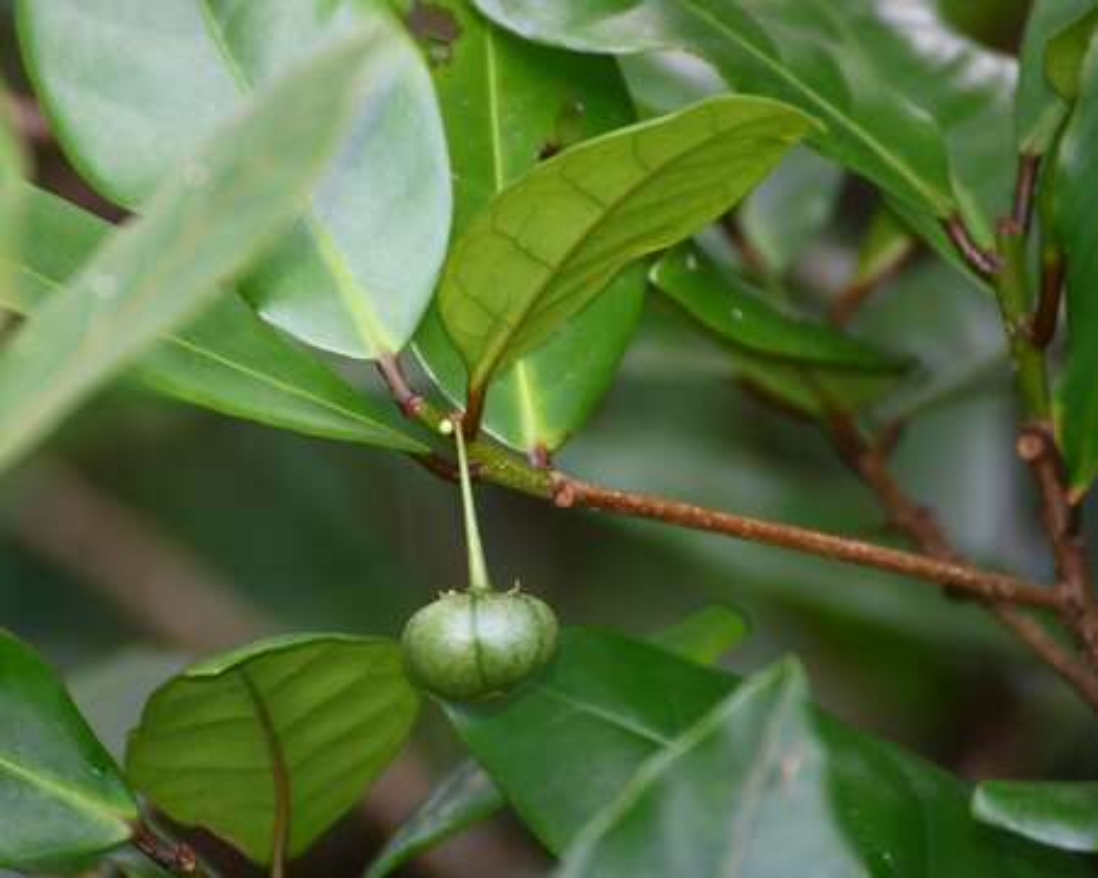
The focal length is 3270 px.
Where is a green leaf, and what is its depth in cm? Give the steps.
Location: (601, 220)
Endpoints: (450, 323), (777, 103)
Size in the image = √((777 − 450)² + (323 − 103)²) = 394 px
Actual size ≈ 4.3 cm
Depth = focal length × actual size / size in the image = 3270 × 4.3 / 394 = 35.7 cm
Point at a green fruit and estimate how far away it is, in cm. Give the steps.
Location: (479, 642)
Endpoints: (406, 659), (555, 625)
Size in the image = √((555 − 406)² + (659 − 625)²) = 153 px
Actual size ≈ 1.6 cm
Depth = focal length × actual size / size in the image = 3270 × 1.6 / 153 = 34.2 cm
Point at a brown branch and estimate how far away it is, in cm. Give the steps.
Location: (803, 542)
Endpoints: (555, 479), (1052, 596)
Size in the image = √((1052 − 555)² + (596 − 479)²) = 511 px
Actual size ≈ 5.9 cm
Depth = focal length × actual size / size in the image = 3270 × 5.9 / 511 = 37.8 cm
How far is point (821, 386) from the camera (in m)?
0.459
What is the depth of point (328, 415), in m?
0.361
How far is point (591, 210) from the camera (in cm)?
35.0
